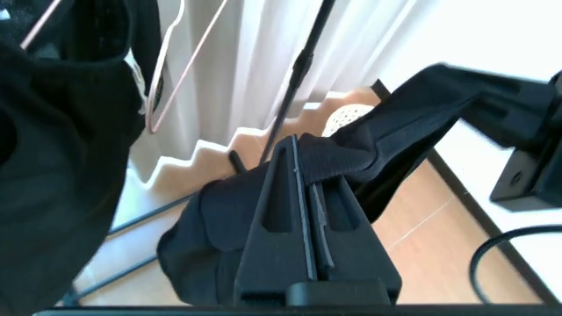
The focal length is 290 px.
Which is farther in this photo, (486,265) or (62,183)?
(486,265)

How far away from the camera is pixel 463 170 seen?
1.437 metres

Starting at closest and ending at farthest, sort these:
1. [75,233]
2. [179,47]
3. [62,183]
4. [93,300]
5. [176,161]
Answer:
[62,183] < [75,233] < [179,47] < [93,300] < [176,161]

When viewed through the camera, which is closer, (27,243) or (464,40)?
(27,243)

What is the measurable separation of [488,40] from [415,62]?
33.0 centimetres

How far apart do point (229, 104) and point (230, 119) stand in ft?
0.394

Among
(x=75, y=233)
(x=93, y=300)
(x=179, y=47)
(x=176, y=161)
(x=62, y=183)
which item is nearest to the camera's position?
(x=62, y=183)

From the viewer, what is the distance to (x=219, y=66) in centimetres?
86.4

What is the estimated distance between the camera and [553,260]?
4.156 ft

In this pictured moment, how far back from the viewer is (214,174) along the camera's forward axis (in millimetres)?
1289

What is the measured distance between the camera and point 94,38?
32.7 centimetres

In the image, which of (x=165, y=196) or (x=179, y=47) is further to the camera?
(x=165, y=196)

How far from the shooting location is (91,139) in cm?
35.3

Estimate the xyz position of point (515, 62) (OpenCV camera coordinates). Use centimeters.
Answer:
(90.4, -36.6, 107.3)

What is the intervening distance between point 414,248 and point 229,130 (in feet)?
3.364

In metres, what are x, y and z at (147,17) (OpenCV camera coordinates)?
(-0.195, -0.212, 0.428)

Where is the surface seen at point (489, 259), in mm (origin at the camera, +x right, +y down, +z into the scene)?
(1056, 498, 1410)

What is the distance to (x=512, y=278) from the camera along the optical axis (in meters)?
1.382

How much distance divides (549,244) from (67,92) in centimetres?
176.8

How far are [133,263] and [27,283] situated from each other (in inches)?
30.11

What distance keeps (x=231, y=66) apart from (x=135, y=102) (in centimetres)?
50.4

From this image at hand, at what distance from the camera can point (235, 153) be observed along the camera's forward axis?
1.349 meters

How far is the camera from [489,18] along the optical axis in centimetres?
109.1
